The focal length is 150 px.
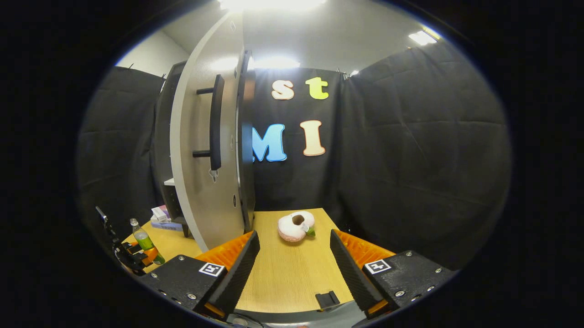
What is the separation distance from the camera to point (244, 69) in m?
0.396

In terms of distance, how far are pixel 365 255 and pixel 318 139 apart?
0.995m

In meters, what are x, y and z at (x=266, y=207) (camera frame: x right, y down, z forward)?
(-0.191, 0.335, 1.009)

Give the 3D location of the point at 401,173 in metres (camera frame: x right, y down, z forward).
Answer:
(0.530, 0.036, 0.569)

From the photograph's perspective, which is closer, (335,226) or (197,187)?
(197,187)

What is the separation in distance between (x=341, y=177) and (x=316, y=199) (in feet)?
0.823

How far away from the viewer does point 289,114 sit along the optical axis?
1.015 meters

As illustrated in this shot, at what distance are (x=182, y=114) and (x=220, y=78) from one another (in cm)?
7.5

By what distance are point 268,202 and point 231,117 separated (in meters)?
0.779

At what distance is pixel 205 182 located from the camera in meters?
0.189

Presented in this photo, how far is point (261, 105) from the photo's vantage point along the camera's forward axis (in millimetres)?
1002

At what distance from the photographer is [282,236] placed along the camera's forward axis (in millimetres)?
561

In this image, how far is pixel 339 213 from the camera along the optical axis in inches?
41.27

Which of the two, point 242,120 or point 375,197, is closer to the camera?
point 242,120

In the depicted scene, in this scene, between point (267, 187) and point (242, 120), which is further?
point (267, 187)

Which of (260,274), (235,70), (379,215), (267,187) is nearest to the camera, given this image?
(235,70)

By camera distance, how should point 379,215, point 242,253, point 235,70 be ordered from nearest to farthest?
point 242,253 < point 235,70 < point 379,215

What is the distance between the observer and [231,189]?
375 mm

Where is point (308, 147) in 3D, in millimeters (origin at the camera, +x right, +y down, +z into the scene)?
(110, -157, 1019)

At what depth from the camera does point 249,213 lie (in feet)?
1.762

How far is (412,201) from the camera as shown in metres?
0.488

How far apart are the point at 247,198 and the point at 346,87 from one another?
1.146 meters

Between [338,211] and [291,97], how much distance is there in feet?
3.531
